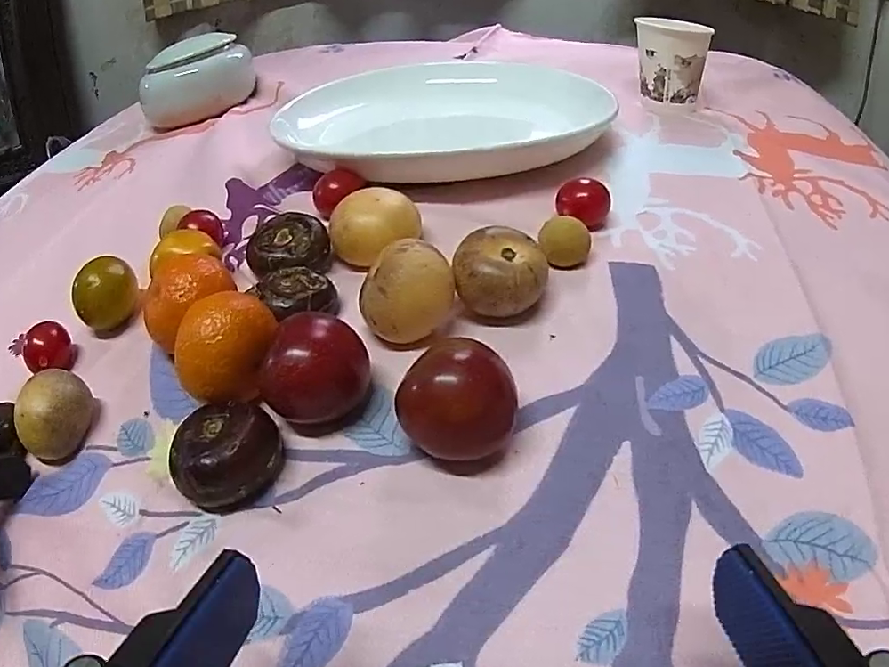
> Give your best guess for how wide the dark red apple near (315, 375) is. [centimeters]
Looks like 3.8 cm.
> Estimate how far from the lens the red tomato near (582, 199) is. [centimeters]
The camera is 27.5 cm from the red tomato near (582, 199).
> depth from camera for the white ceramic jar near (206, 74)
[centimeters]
Roughly 44.4 cm from the viewpoint.
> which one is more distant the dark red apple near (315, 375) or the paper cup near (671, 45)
The paper cup is farther.
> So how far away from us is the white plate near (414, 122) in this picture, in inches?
The camera is 15.7 in from the white plate near (414, 122).
